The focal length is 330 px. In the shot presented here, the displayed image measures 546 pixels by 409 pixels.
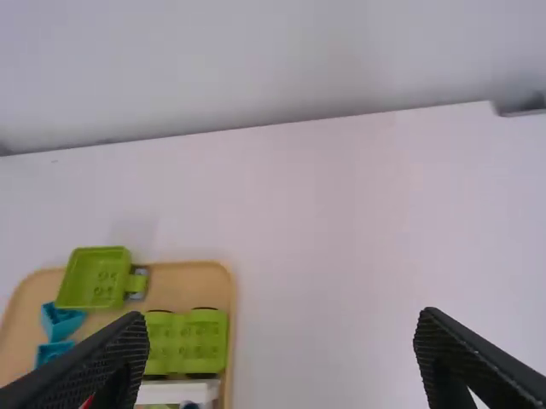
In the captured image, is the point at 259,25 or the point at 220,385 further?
the point at 259,25

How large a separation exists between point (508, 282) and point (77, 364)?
359 millimetres

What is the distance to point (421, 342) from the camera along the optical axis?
0.300 feet

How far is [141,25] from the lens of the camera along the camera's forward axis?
357mm

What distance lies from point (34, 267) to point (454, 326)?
486mm

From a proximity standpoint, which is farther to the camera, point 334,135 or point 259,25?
point 334,135

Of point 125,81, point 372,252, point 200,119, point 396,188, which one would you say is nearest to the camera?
point 372,252

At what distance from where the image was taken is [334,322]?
32.3 cm

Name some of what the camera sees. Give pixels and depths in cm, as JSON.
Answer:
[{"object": "green block", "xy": [188, 343], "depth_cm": 31.3}, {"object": "tan tray", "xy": [223, 294], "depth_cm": 35.0}]

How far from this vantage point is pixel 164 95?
443mm

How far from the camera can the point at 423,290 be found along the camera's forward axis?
322mm

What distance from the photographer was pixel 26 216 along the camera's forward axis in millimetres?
455

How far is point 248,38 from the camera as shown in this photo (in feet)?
1.22

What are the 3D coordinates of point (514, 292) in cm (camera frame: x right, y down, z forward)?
(21.9, 7.9, 30.7)

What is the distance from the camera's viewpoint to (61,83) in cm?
42.6

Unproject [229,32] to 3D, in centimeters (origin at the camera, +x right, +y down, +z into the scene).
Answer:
(-5.6, -19.3, 36.4)

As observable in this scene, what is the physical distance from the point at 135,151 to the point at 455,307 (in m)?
0.45

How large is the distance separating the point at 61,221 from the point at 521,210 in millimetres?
551
